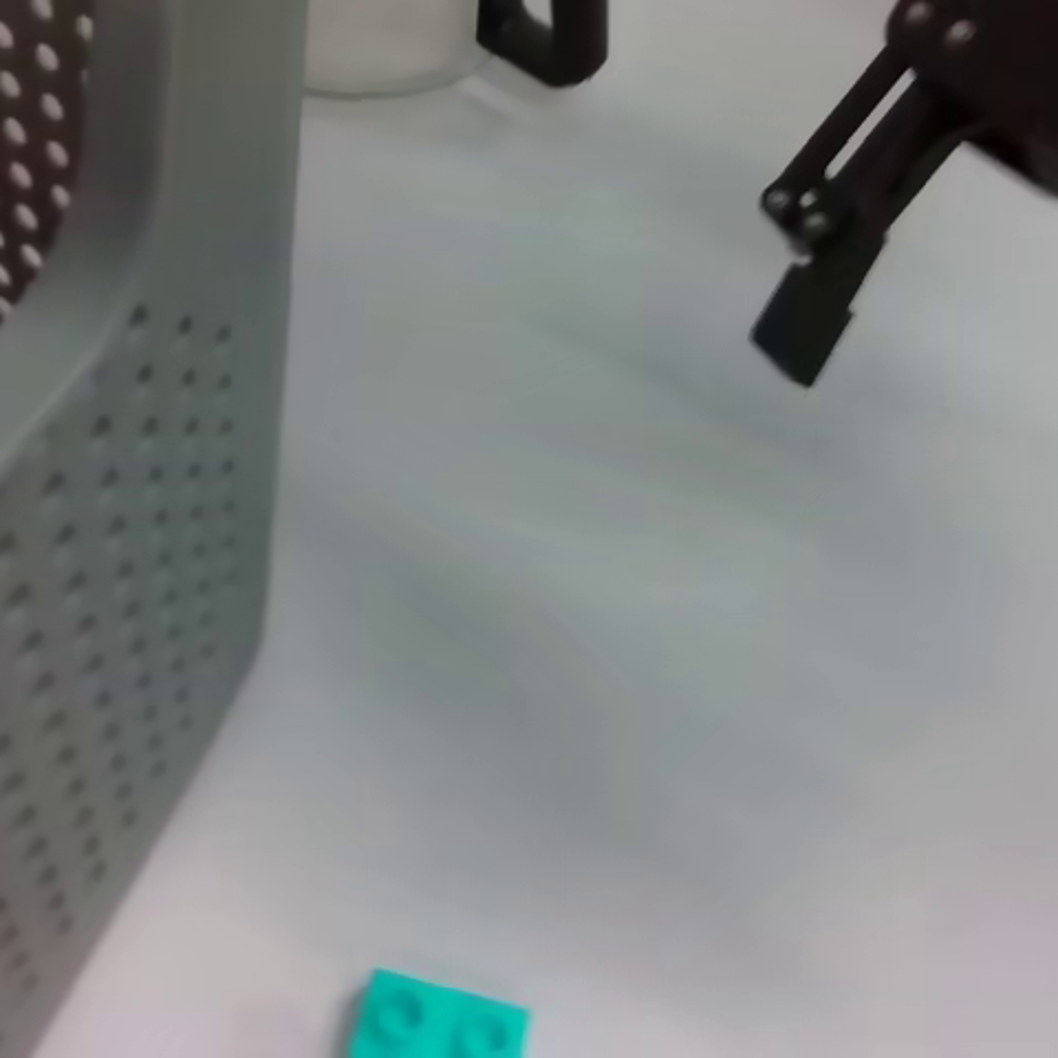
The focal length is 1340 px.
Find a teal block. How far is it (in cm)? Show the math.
Position in the image: (411, 1019)
Edges: (360, 1013), (527, 1013)
Size in pixels = 527 - 360 = 167 px
True size ≈ 3.1 cm
Distance from the camera = focal length * true size / size in pixels = 1340 * 3.1 / 167 = 24.9 cm
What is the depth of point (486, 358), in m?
0.361
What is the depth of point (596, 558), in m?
0.325
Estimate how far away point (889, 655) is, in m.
0.320
